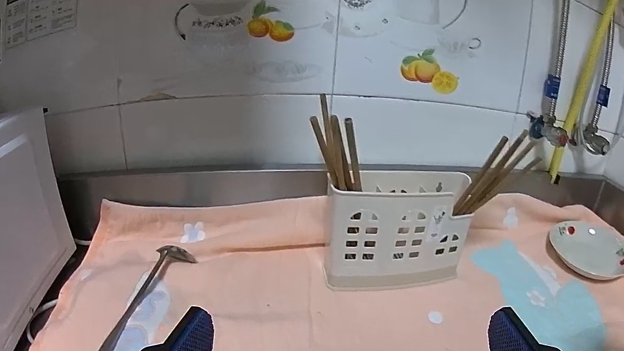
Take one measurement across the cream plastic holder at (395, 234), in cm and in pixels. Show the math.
Physical span ≈ 15.5 cm
Edge pixels: (398, 171), (398, 287)
Apparent span = 287 - 171 = 116 px
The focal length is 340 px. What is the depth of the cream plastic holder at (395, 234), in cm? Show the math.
Distance from the camera = focal length × physical span / apparent span = 340 × 15.5 / 116 = 45.4 cm
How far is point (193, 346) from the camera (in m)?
0.092
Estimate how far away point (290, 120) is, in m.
0.485
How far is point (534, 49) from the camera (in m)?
0.490
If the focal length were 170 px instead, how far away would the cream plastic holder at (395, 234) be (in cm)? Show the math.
Distance from the camera = focal length × physical span / apparent span = 170 × 15.5 / 116 = 22.7 cm
